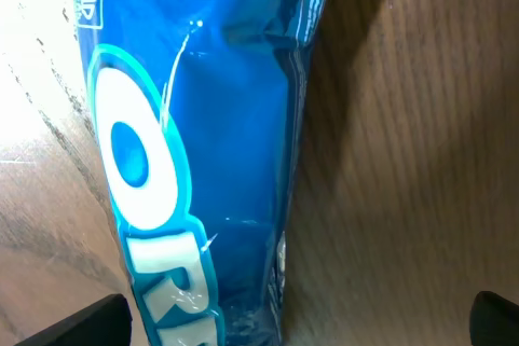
Operator: my fingertips and the blue Oreo pack at x=195, y=64, less than 5 cm apart?
Robot: No.
